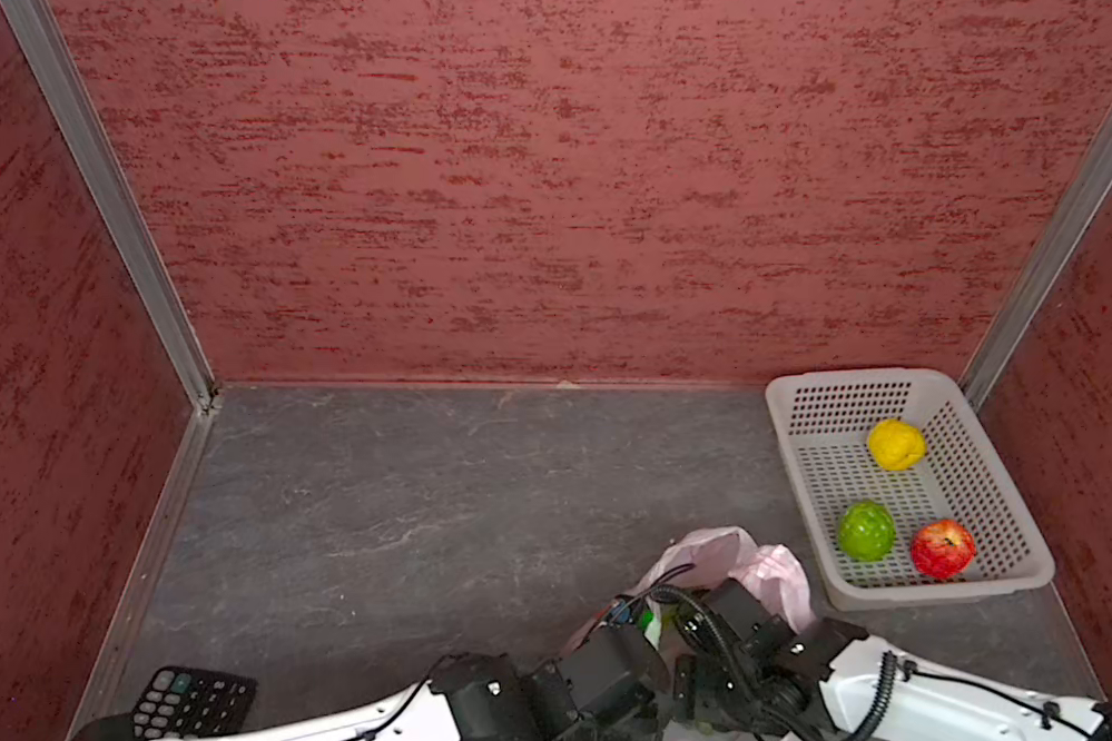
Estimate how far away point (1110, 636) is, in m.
0.982
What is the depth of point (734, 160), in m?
0.981
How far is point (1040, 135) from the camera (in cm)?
96.9
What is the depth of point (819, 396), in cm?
113.2
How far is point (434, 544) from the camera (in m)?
1.059
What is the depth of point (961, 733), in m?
0.531
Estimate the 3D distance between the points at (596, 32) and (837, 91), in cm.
28.5
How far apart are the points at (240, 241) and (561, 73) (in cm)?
48.5
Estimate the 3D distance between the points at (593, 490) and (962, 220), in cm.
59.8
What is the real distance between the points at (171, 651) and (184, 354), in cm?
46.3
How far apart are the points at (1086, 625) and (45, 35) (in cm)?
139.5
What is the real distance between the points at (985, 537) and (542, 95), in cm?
76.5
